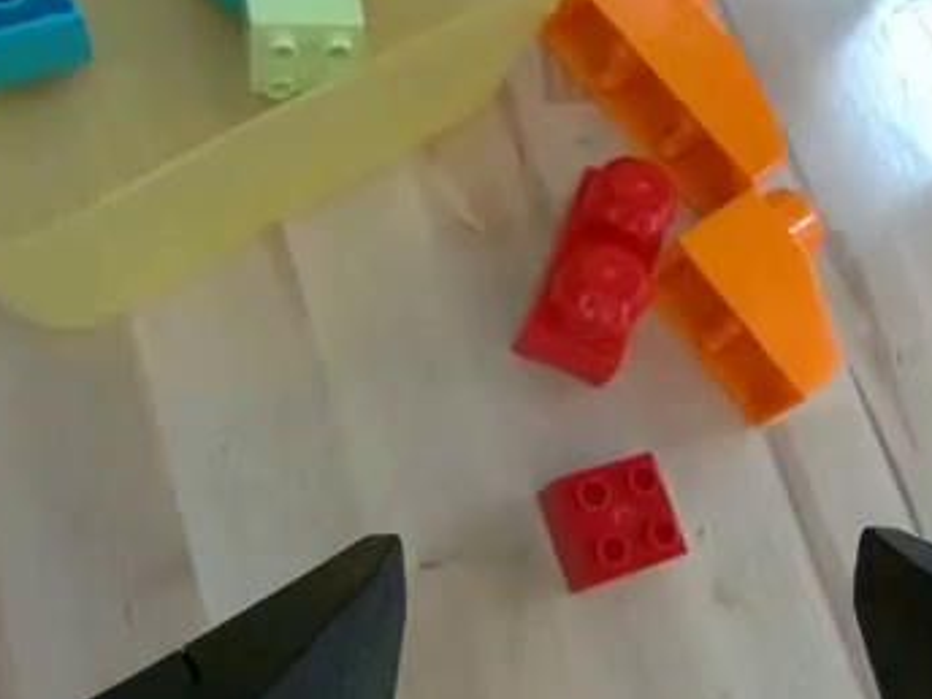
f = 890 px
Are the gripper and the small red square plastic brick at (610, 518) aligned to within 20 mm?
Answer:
No.
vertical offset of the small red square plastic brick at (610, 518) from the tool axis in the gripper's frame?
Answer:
Go 2 in down.
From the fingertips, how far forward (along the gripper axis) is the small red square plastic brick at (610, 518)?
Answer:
Around 5 in forward.
